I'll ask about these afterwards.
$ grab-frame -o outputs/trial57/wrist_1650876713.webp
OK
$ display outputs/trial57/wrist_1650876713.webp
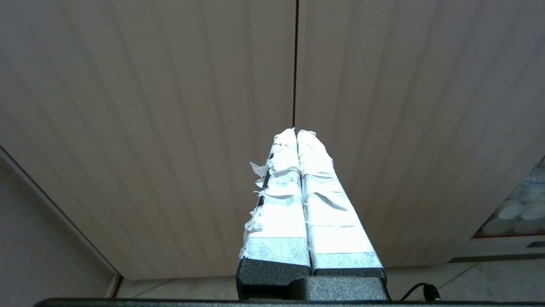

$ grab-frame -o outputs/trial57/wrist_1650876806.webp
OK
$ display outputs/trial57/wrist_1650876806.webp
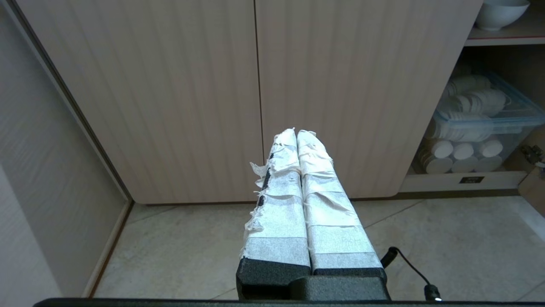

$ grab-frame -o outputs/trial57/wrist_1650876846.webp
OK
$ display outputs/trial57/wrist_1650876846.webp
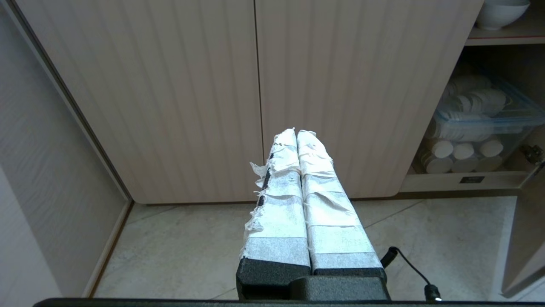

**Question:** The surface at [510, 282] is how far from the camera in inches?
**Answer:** 27

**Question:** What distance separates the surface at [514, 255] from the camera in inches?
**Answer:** 29

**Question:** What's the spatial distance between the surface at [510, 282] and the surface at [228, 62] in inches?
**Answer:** 34

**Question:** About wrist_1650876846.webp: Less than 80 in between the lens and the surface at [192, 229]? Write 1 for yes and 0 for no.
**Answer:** 1

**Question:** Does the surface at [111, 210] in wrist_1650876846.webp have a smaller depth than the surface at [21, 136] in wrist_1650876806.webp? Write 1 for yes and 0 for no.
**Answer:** 0

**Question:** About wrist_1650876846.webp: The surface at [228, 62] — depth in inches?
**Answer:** 22

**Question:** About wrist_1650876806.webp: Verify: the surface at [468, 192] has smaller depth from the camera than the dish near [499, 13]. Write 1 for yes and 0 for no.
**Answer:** 0

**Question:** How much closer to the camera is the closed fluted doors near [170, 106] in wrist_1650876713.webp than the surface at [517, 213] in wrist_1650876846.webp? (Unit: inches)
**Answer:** 20

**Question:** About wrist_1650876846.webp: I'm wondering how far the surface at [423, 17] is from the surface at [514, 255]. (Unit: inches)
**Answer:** 27

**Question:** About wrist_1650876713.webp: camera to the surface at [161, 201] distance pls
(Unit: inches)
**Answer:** 20

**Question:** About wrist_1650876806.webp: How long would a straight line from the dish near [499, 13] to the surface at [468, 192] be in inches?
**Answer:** 22

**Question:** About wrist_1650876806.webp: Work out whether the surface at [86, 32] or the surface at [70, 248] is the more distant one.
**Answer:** surface at [70, 248]

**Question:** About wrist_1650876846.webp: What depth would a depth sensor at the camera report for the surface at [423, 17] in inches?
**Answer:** 20

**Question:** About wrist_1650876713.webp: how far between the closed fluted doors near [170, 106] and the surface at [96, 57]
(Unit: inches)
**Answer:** 4

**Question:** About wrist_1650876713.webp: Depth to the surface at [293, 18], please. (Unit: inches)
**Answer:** 11

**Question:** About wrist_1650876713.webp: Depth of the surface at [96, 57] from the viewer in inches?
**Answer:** 12

